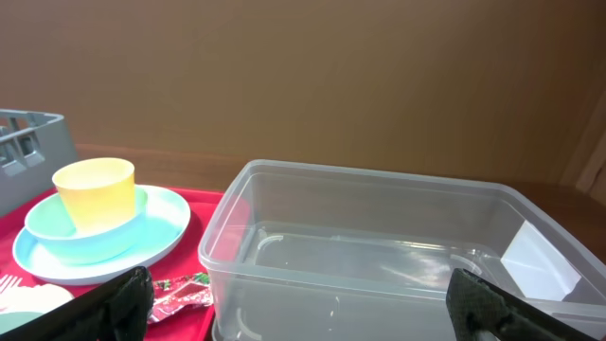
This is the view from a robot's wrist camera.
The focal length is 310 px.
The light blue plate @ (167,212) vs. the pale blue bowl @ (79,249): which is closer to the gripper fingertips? the pale blue bowl
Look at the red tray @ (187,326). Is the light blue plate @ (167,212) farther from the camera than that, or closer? farther
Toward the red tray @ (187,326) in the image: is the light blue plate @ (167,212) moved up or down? down
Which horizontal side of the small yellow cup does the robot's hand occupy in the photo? right
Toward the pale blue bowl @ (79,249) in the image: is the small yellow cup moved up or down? down
